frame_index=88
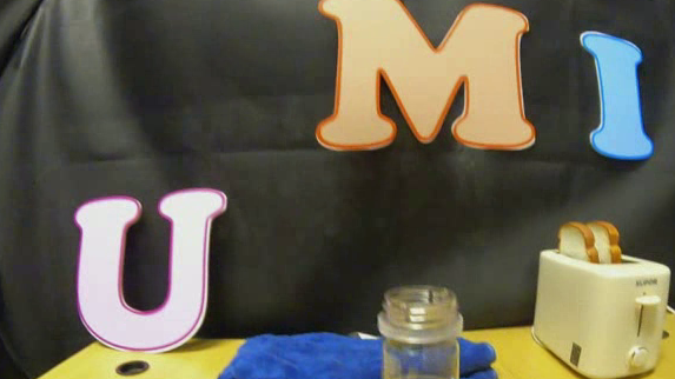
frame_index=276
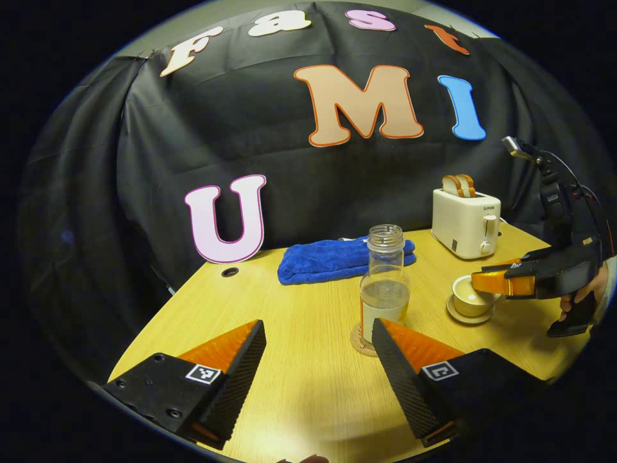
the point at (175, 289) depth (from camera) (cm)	70.9
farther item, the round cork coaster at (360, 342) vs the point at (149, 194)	point at (149, 194)
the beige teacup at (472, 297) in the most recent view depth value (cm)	23.2
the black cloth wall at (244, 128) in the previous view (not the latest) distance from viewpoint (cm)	55.8
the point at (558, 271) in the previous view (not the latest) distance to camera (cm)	41.4
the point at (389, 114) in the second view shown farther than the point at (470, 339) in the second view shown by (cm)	26.3
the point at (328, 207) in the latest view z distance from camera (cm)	60.0
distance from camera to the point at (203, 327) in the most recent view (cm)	33.3
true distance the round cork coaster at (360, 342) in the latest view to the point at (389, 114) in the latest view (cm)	60.5
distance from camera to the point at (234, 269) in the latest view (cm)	57.4
